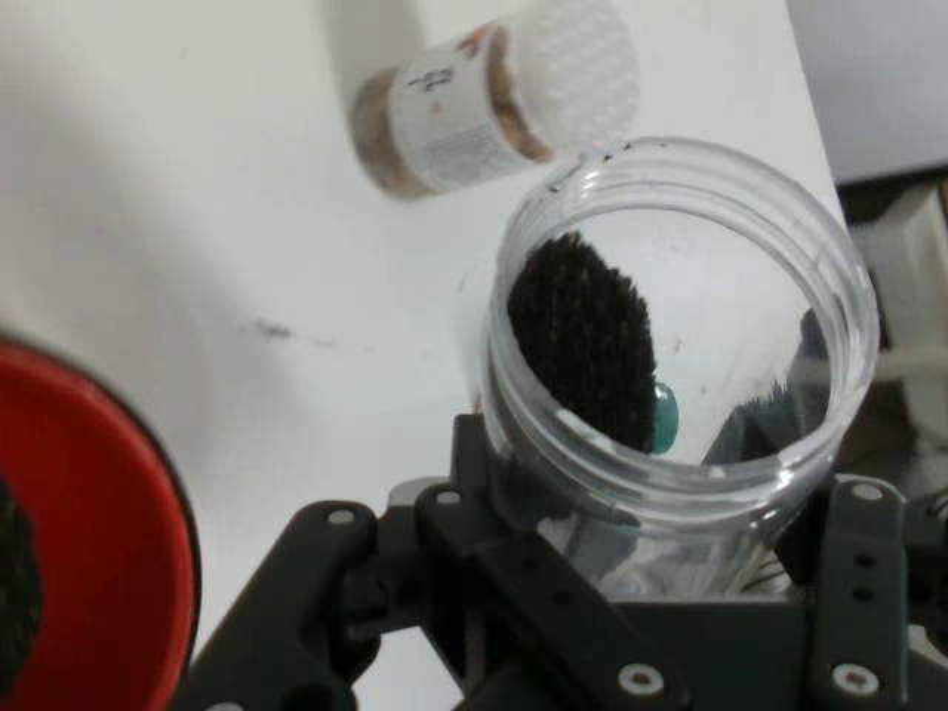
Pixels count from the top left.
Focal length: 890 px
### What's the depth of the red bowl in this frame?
29.6 centimeters

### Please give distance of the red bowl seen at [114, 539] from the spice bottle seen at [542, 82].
22.4 centimeters

